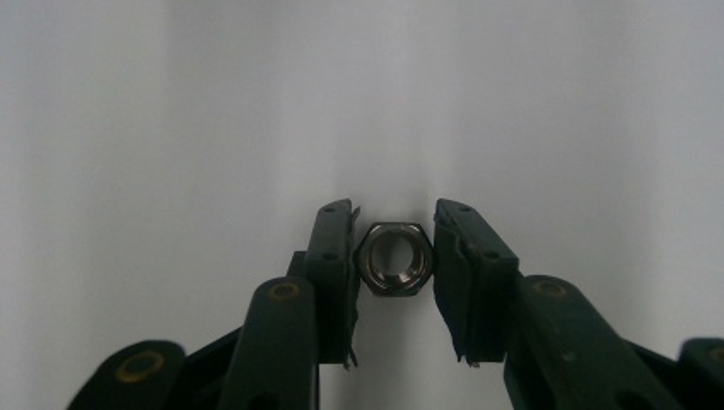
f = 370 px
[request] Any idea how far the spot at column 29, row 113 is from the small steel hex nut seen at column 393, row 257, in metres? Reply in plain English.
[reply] The actual distance between the spot at column 29, row 113 and the small steel hex nut seen at column 393, row 257 is close to 0.119 m.
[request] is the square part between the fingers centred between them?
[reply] It's hexagonal, not square, but yes, roughly centred.
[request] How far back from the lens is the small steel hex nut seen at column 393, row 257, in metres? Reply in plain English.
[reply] From where the picture was taken, the small steel hex nut seen at column 393, row 257 is about 0.106 m away.
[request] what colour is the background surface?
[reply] It's a plain light grey.
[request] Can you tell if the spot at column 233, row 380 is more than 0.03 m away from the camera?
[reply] yes
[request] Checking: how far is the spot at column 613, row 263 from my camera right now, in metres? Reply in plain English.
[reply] The camera sees the spot at column 613, row 263 at a depth of 0.114 m.
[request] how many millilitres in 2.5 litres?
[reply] 2.5 litres is 2500 millilitres.
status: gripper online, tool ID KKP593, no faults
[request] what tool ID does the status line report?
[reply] KKP593
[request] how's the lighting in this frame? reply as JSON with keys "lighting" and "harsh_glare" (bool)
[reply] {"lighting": "dim and diffuse", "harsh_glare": false}
